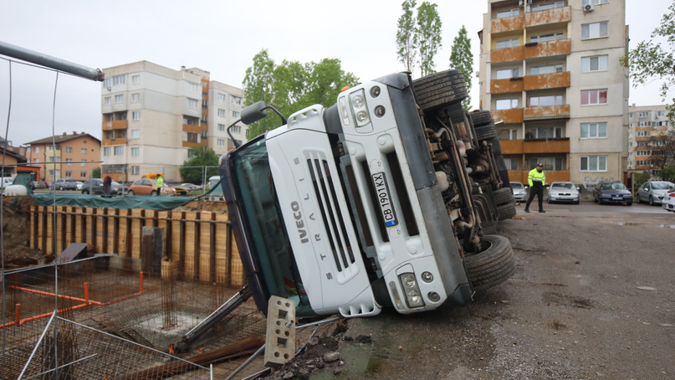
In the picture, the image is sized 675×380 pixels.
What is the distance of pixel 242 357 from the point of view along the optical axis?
522 centimetres

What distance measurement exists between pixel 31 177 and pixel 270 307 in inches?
552

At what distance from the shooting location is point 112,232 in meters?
11.7

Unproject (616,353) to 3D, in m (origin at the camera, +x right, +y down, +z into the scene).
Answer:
(2.08, 1.22, 3.03)

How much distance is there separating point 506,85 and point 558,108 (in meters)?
4.33

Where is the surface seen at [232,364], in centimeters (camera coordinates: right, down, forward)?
(-133, 220, 508)

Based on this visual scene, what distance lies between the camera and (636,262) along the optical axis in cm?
600

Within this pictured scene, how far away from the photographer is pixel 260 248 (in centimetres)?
408

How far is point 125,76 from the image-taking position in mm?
47517

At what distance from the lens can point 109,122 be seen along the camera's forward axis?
159 feet

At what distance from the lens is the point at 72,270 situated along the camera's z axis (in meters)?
10.3

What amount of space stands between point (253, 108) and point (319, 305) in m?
2.02

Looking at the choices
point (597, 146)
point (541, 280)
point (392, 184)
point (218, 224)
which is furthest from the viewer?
point (597, 146)

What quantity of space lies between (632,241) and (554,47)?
2938 cm

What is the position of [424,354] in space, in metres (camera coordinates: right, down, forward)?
(0.67, 1.27, 3.12)

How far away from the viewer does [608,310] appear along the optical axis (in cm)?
400

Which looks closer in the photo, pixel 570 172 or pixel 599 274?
pixel 599 274

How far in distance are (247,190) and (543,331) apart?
9.89ft

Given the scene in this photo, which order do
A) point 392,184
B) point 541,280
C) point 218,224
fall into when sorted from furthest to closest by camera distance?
point 218,224 > point 541,280 > point 392,184

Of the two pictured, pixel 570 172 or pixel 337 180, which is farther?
pixel 570 172

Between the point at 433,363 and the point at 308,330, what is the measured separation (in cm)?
252

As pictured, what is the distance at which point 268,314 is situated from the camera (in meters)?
3.58

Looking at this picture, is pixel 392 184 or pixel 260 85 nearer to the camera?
pixel 392 184
